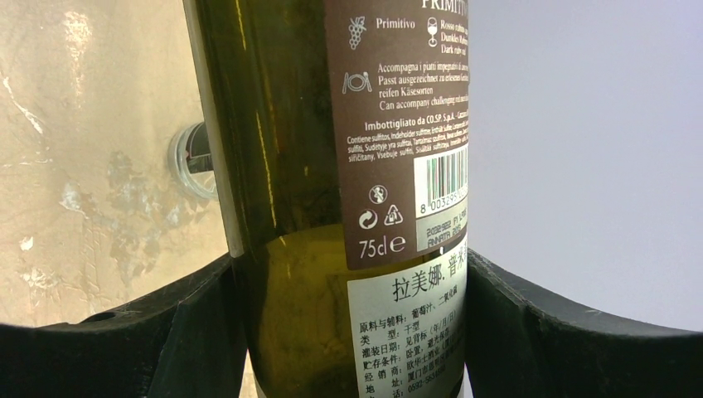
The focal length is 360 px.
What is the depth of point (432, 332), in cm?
9.5
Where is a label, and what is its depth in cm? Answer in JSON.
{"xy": [396, 39], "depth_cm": 7.3}
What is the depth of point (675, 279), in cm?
57.8
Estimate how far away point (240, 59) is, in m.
0.076
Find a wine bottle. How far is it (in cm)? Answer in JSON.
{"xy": [332, 78], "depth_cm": 7.2}
